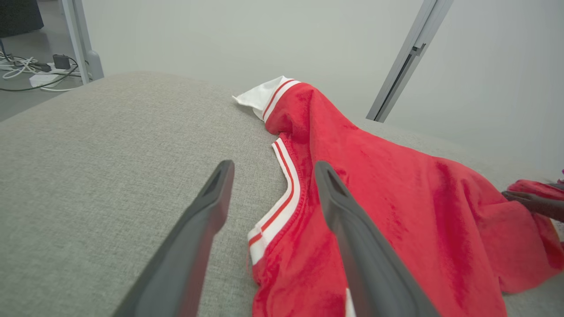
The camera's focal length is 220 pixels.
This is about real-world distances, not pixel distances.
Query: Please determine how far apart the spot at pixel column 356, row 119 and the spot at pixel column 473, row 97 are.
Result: 0.520 m.
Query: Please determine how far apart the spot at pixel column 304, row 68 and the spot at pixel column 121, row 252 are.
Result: 0.648 m.
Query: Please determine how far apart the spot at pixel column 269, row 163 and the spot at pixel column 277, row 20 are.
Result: 0.529 m.
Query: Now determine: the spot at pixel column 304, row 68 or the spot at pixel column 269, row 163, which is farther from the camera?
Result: The spot at pixel column 304, row 68.
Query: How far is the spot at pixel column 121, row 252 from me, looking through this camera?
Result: 0.143 m.
